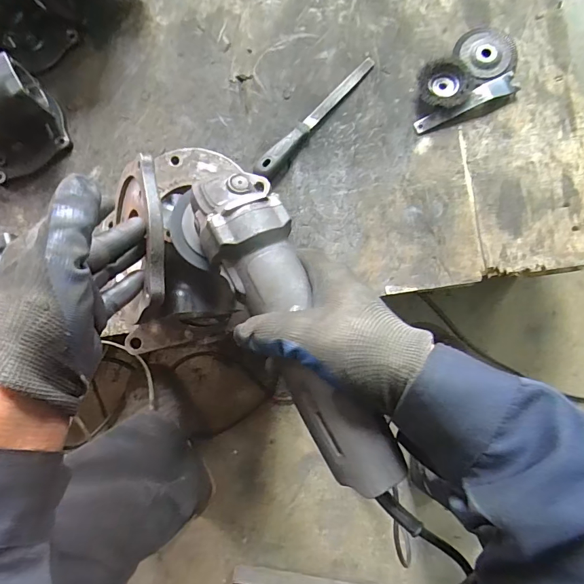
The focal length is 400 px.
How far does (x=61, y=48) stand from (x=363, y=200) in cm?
57.1

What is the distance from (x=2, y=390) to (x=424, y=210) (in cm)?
56.4

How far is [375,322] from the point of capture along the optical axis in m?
0.253

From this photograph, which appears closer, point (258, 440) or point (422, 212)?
point (422, 212)

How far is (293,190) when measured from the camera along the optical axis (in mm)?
629

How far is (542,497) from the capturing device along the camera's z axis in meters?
0.196

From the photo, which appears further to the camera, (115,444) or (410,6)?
(410,6)

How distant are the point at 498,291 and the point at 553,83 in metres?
0.343

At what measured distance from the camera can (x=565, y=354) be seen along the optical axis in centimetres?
72.5

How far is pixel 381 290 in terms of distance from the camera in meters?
0.592

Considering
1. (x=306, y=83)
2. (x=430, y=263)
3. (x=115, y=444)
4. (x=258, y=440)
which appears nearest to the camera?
(x=115, y=444)

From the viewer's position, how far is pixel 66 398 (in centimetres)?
23.4

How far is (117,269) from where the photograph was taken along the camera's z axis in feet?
1.109

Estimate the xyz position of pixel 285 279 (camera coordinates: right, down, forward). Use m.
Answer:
(-0.005, -0.009, 0.289)

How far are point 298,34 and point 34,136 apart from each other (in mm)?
462

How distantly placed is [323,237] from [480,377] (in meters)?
0.414

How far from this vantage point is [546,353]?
726 mm

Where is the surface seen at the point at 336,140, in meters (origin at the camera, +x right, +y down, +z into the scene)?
(0.071, -0.241, 0.639)

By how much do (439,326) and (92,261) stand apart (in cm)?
59.2

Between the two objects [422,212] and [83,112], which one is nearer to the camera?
[422,212]

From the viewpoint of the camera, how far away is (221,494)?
0.708 meters

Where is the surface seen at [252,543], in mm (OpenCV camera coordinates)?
(-69, 434, 692)

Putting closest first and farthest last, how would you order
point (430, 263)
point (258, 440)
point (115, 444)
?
point (115, 444) → point (430, 263) → point (258, 440)
